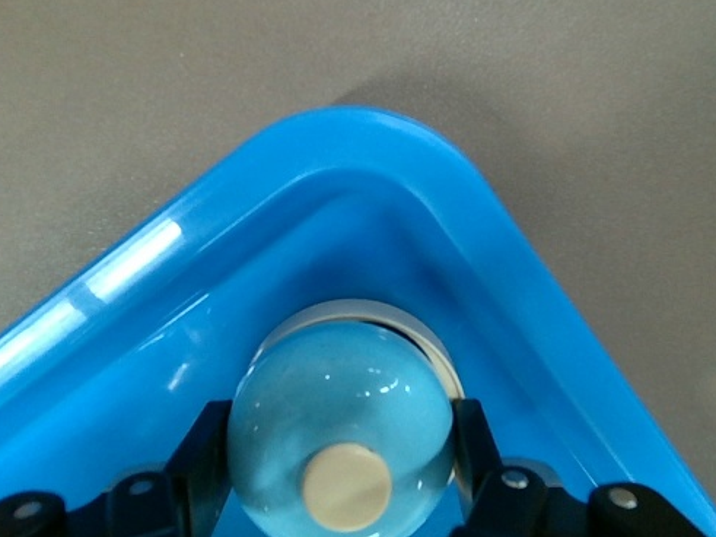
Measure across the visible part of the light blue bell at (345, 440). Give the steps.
Actual span ≈ 5.1 cm
Endpoints: (228, 440), (451, 440)
Span in the image = 451 − 228 = 223 px
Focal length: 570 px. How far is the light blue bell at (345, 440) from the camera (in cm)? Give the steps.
Distance = focal length × actual span ÷ span in the image = 570 × 5.1 ÷ 223 = 13.0 cm
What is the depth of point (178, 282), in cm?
13.6
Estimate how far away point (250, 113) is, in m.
0.15
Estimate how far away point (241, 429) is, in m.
0.13
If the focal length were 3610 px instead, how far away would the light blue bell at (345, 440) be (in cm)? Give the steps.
Distance = focal length × actual span ÷ span in the image = 3610 × 5.1 ÷ 223 = 82.6 cm
